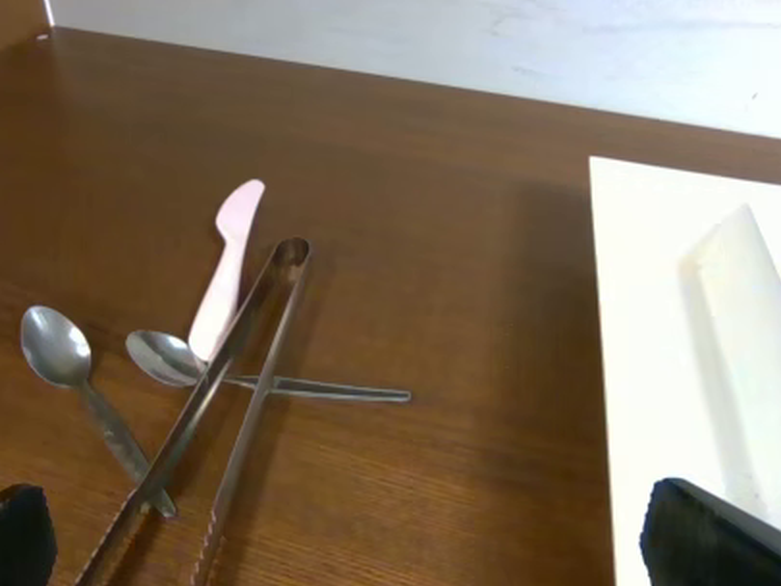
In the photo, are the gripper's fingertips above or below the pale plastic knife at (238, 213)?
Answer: Below
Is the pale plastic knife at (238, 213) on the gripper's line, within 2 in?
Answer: No
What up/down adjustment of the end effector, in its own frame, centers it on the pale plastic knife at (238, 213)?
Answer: Down by 6.3 cm
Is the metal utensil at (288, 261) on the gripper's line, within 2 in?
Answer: No
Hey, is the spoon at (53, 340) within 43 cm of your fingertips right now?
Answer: Yes
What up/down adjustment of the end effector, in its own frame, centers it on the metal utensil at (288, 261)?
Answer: Down by 7.7 cm
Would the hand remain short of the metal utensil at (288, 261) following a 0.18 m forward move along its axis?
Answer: Yes
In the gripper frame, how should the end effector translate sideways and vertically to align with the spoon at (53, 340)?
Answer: Left by 14.4 cm, down by 8.0 cm
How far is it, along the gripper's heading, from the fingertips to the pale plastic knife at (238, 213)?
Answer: Roughly 32.7 cm
